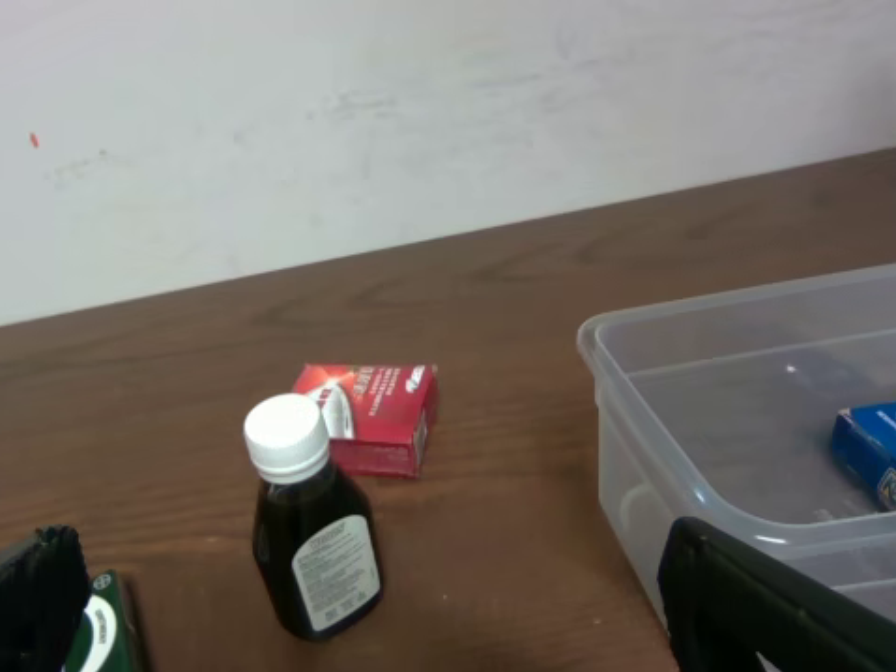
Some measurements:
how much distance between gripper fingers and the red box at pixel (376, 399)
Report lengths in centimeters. 25.5 centimeters
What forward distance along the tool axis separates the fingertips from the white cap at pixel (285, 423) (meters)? 0.114 meters
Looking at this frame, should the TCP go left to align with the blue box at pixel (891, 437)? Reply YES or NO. NO
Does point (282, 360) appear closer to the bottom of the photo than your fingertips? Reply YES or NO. NO
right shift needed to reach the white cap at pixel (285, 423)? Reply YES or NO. NO
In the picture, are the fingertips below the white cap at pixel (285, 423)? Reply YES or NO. YES
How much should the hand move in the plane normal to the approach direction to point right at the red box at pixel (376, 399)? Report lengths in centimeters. right 1.1 centimeters / down 11.3 centimeters
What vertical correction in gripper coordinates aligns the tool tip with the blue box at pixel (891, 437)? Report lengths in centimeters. down 8.5 centimeters
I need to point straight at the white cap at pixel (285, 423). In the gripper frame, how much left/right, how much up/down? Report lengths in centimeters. left 2.6 centimeters / down 5.3 centimeters
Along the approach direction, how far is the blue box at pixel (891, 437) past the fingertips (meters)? 0.150 meters
